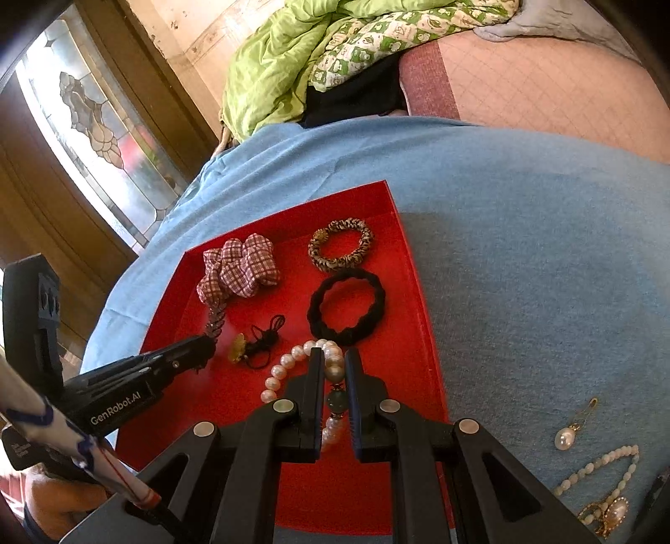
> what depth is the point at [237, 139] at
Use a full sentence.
The point at [237, 139] has a depth from the camera of 23.1 inches.
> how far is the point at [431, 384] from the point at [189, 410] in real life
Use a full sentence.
In the real scene, the point at [189, 410] and the point at [431, 384] are separated by 7.1 inches, point to point.
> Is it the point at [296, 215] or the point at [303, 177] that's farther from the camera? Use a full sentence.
As for the point at [296, 215] and the point at [303, 177], the farther away is the point at [303, 177].
